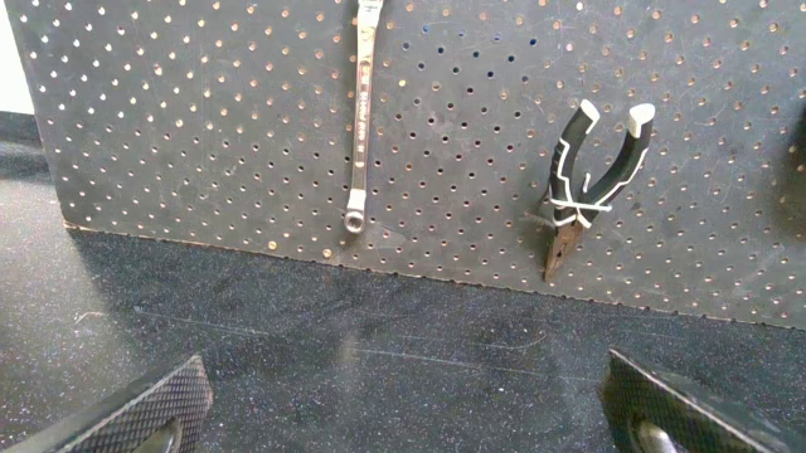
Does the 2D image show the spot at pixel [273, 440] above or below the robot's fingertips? Below.
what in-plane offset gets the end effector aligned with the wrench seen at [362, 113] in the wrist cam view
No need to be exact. Left 4 cm / up 1 cm.
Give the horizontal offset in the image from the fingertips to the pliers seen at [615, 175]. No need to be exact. Right 14 cm.
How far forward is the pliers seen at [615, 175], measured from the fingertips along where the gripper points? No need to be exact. Around 21 cm.
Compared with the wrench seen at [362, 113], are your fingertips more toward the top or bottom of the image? Bottom.
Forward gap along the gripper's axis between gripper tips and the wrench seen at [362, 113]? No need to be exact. Around 25 cm.
